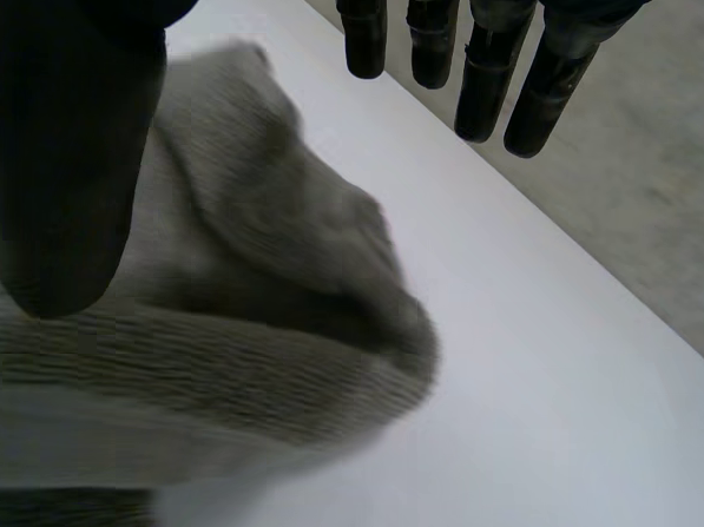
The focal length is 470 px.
Which is nearer in depth, the spot at (401, 198) or the spot at (570, 481)?

The spot at (570, 481)

So how far away from us is the spot at (438, 169) in this picture (metres)?

0.536m

What's the range from the camera to the spot at (452, 234) (metres)?

0.456m

How far off is the spot at (401, 198) from the spot at (438, 169) (metres)?

0.115m

I'm trying to figure out if the spot at (645, 311) or the spot at (596, 461) is closer to the camera. Which?

The spot at (596, 461)

